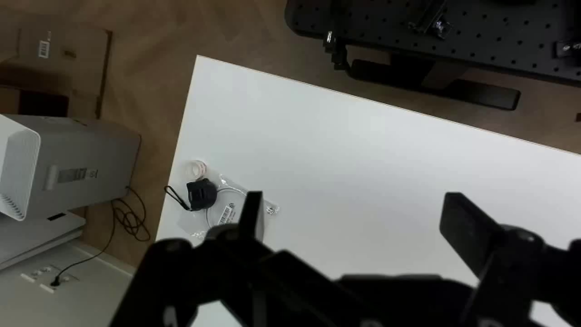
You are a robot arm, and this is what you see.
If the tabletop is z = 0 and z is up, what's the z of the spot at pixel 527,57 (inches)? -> 1.8 inches
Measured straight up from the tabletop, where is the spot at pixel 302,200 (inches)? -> 0.0 inches
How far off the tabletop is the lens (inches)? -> 26.0 inches
